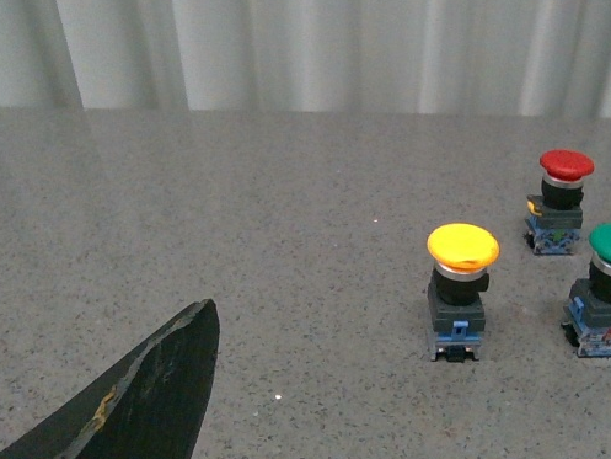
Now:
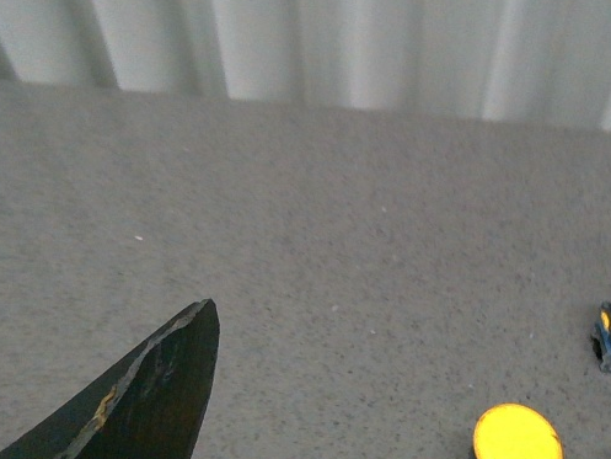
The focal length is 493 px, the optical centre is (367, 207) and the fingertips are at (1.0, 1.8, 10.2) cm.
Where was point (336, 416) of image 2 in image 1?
[309, 299]
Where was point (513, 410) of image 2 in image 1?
[458, 226]
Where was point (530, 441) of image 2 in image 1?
[472, 239]
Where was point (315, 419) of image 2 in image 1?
[290, 302]
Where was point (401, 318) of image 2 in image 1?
[361, 235]
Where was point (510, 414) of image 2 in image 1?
[455, 228]
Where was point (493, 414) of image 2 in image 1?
[442, 229]
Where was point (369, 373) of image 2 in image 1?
[336, 271]
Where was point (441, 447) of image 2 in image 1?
[405, 310]
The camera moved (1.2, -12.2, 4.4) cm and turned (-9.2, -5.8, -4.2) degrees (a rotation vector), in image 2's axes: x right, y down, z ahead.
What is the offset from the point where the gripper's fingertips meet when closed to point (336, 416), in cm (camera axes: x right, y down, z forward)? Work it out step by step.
Match in image 1: (309, 299)
Lens distortion: small
Corrected for the turn = (309, 299) rotated by (9.2, 5.8, 4.2) degrees = (356, 216)
Parallax in y = 216 - 416 = -200 px
Pixels from centre = 216 - 207 = 9 px
Depth = (focal length · move down - pixels from centre · move ahead) / parallax = (493 · (-12.2) - 9 · 4.4) / (-200) = (-6014.6 - 39.6) / (-200) = -6054.2 / (-200) = 30.3 cm
Right of the camera = (x - centre x) · depth / focal length = (336 - 367) · 30.3 / 493 = -1.9 cm
Down from the camera = (y - centre y) · depth / focal length = (416 - 207) · 30.3 / 493 = 12.8 cm
From the fingertips = (right, down, depth) - fingertips = (-1.9, 12.8, 30.3) - (1.0, 1.8, 10.2) = (-2.9, 11.0, 20.1) cm
If I closed now, would that point be between the fingertips? no
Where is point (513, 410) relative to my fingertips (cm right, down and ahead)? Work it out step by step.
Match in image 1: (458, 226)
Lens distortion: small
Corrected for the turn = (458, 226) rotated by (9.2, 5.8, 4.2) degrees = (513, 155)
Parallax in y = 155 - 410 = -255 px
Pixels from centre = 155 - 207 = -52 px
Depth = (focal length · move down - pixels from centre · move ahead) / parallax = (493 · (-12.2) - (-52) · 4.4) / (-255) = (-6014.6 - (-228.8)) / (-255) = -5785.8 / (-255) = 22.7 cm
Right of the camera = (x - centre x) · depth / focal length = (513 - 367) · 22.7 / 493 = 6.7 cm
Down from the camera = (y - centre y) · depth / focal length = (410 - 207) · 22.7 / 493 = 9.3 cm
From the fingertips = (right, down, depth) - fingertips = (6.7, 9.3, 22.7) - (1.0, 1.8, 10.2) = (5.7, 7.5, 12.5) cm
If I closed now, would that point be between the fingertips? no
